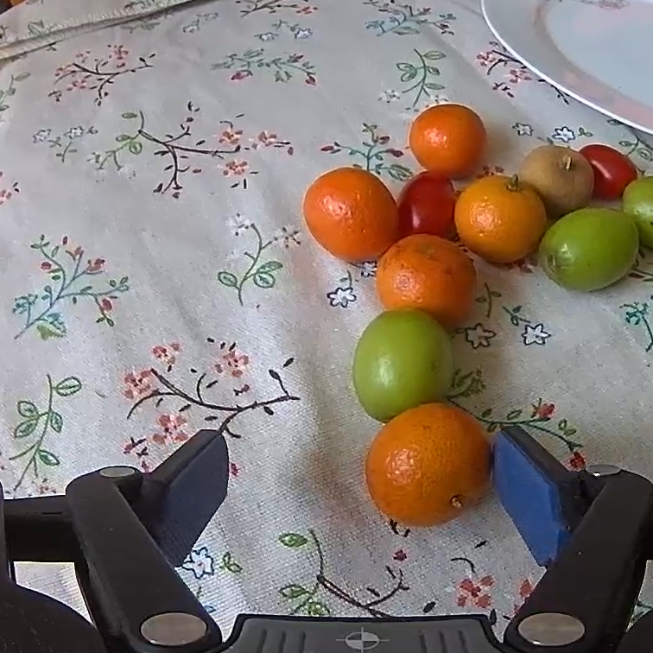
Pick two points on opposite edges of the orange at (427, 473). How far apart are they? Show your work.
Real size ≈ 3.2 cm
Endpoints: (427, 403), (427, 525)
Size in the image = 525 - 403 = 122 px
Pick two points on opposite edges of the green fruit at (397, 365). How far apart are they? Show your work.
Real size ≈ 2.8 cm
Endpoints: (352, 365), (453, 365)
Size in the image = 453 - 352 = 101 px
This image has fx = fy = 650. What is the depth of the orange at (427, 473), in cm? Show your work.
Depth = focal length × real size / size in the image = 650 × 3.2 / 122 = 17.0 cm
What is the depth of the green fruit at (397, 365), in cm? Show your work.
Depth = focal length × real size / size in the image = 650 × 2.8 / 101 = 18.0 cm
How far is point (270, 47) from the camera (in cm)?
31.1
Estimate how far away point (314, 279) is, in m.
0.22
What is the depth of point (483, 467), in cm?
16.1
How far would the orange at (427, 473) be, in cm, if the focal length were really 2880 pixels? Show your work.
Depth = focal length × real size / size in the image = 2880 × 3.2 / 122 = 75.5 cm
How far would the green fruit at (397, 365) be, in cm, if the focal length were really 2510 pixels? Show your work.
Depth = focal length × real size / size in the image = 2510 × 2.8 / 101 = 69.6 cm
